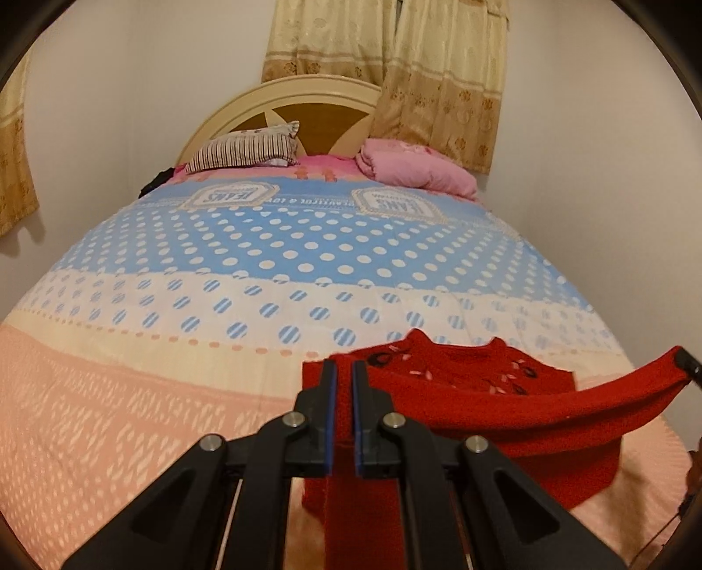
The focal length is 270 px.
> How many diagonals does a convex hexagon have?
A convex hexagon has nine diagonals.
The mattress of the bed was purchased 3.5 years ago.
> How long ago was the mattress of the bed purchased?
The mattress was purchased 3.5 years ago.
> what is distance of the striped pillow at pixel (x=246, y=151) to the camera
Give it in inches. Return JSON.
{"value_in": 45.9}
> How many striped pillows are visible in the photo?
There is one striped pillow visible.
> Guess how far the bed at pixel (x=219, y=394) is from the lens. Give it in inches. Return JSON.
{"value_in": 10.6}
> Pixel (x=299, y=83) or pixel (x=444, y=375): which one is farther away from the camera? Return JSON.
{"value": "pixel (x=299, y=83)"}
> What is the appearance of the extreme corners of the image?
The extreme corners of the image are dark, with a curved black border.
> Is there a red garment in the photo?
Yes, there is.
